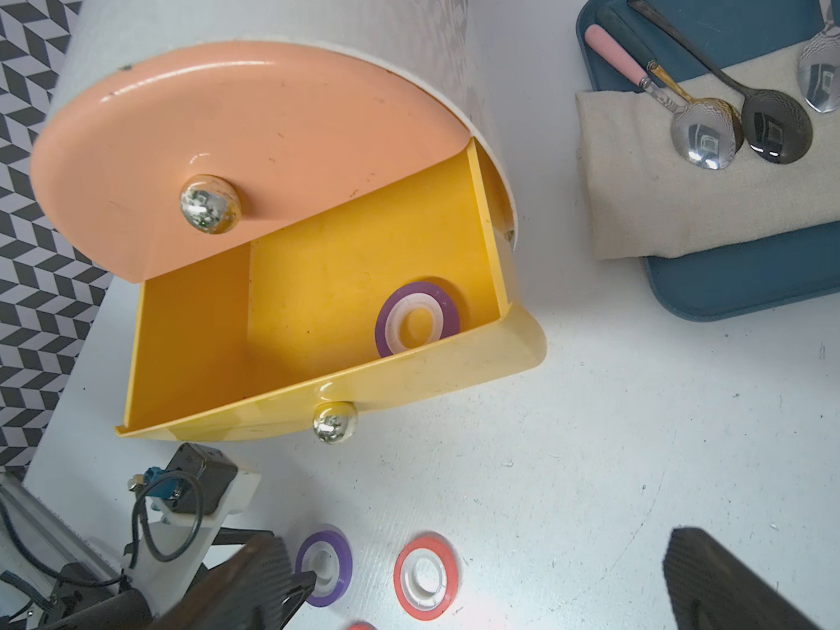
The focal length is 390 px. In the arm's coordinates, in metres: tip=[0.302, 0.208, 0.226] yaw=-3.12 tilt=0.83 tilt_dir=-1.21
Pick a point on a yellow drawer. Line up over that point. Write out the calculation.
Yellow drawer: at (254, 336)
Going straight down, the gripper lands at: (554, 483)
Error right in the picture: about -0.199 m
Error up in the picture: about 0.094 m
Picture right, in the arm's axes = (cos(yaw), sin(yaw)) = (cos(-3.12), sin(-3.12)) = (-1.000, -0.022)
Picture up, in the arm's axes = (-sin(yaw), cos(yaw)) = (0.022, -1.000)
Move = error right * picture right + error up * picture up = -0.199 * (-1.000, -0.022) + 0.094 * (0.022, -1.000) = (0.201, -0.090) m
New position = tip + move = (0.302, 0.208) + (0.201, -0.090) = (0.503, 0.118) m
Length of the move = sqrt(0.201^2 + (-0.090)^2) = 0.220 m
Lined up to begin with (within 0.02 m)? 0.220 >= 0.02, so no
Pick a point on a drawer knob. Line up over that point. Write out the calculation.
Drawer knob: at (211, 201)
Going straight down, the gripper lands at: (554, 483)
Error right in the picture: about -0.114 m
Error up in the picture: about 0.113 m
Picture right, in the arm's axes = (cos(yaw), sin(yaw)) = (cos(-3.12), sin(-3.12)) = (-1.000, -0.022)
Picture up, in the arm's axes = (-sin(yaw), cos(yaw)) = (0.022, -1.000)
Move = error right * picture right + error up * picture up = -0.114 * (-1.000, -0.022) + 0.113 * (0.022, -1.000) = (0.116, -0.110) m
New position = tip + move = (0.302, 0.208) + (0.116, -0.110) = (0.418, 0.098) m
Length of the move = sqrt(0.116^2 + (-0.110)^2) = 0.160 m
Lined up to begin with (within 0.02 m)? 0.160 >= 0.02, so no
